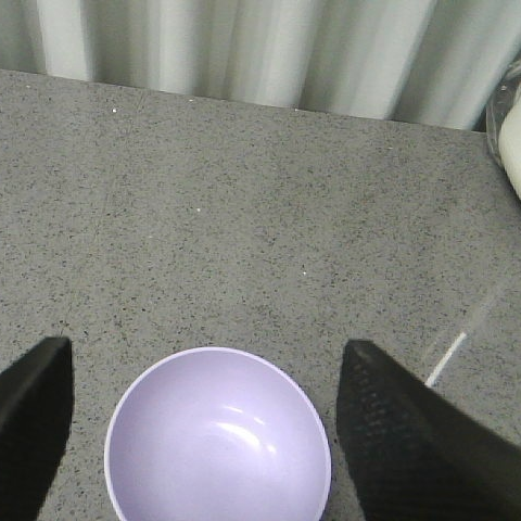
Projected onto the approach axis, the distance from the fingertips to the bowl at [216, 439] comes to 19 cm.
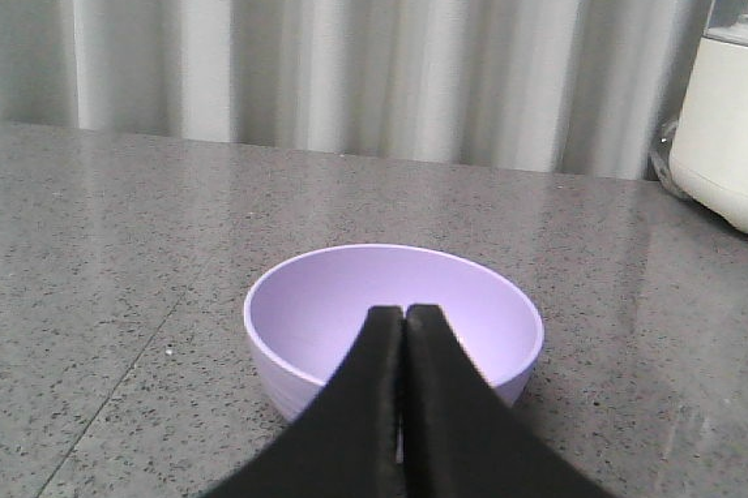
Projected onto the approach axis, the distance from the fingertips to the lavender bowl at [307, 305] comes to 19 cm.
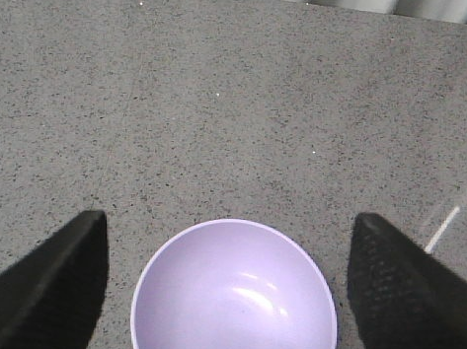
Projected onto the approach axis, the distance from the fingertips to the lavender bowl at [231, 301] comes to 19 cm.
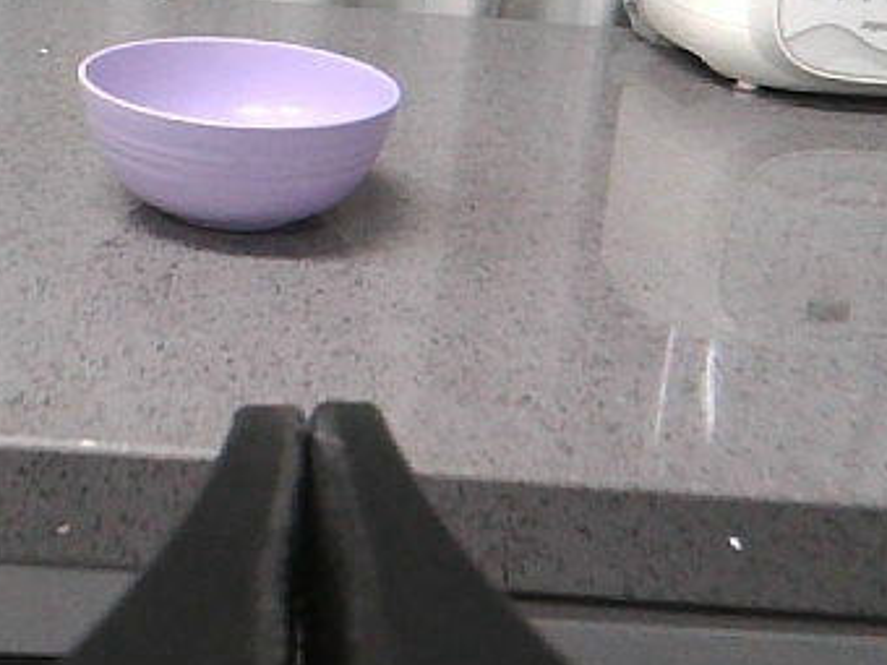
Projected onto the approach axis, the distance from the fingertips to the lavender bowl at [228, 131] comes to 35 cm.
